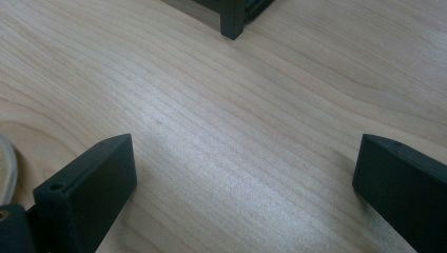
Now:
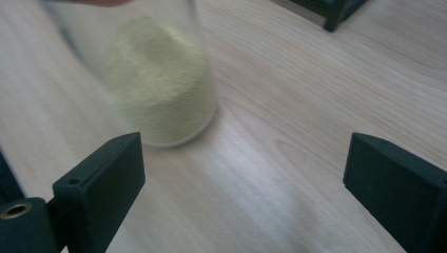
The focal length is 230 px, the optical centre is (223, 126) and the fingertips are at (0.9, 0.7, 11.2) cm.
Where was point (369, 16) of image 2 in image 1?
[288, 12]
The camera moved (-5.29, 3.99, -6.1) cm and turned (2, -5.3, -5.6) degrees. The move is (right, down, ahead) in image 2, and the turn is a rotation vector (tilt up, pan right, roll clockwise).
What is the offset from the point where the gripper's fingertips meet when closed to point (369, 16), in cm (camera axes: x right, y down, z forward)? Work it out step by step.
Match in image 1: (288, 12)
Lens distortion: too large to triangulate
Depth by eye ≈ 21.8 cm
Right of the camera ≈ 14.0 cm
Down from the camera ≈ -10.5 cm
From the fingertips = (right, down, depth) - fingertips = (14.0, -10.5, 21.8) - (0.9, 0.7, 11.2) = (13.1, -11.2, 10.6) cm
Between the fingers? no
